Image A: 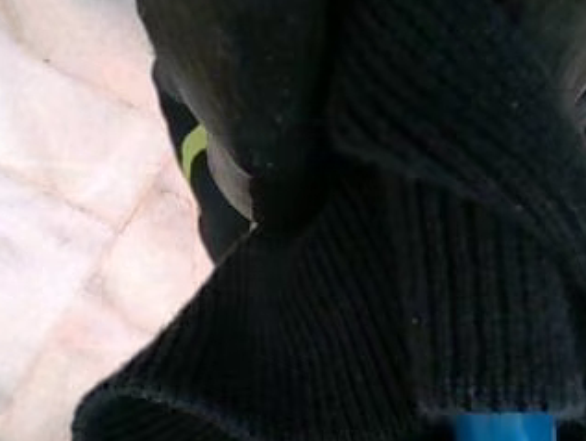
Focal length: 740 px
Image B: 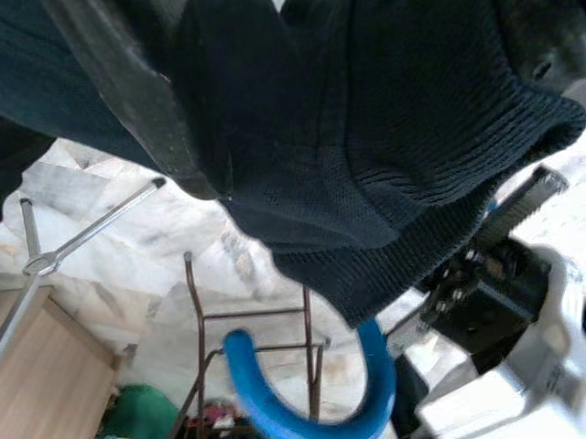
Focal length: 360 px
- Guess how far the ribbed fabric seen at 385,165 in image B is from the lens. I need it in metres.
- 0.094 meters
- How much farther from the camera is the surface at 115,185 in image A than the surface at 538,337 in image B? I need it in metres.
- 0.758 meters
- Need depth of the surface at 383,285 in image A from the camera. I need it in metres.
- 0.065 meters
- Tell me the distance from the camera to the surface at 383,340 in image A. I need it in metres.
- 0.065 meters
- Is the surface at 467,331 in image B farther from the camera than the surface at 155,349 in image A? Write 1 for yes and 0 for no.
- 1
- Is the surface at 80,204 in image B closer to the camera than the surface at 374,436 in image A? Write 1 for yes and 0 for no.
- 0
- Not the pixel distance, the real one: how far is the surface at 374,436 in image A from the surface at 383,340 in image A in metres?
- 0.010 meters
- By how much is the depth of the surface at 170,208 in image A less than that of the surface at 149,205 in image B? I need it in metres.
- 0.159 meters
